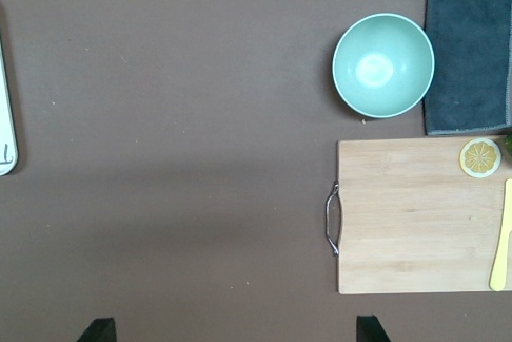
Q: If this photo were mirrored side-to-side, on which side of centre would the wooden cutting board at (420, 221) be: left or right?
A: left
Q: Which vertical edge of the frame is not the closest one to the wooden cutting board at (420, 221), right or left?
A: left
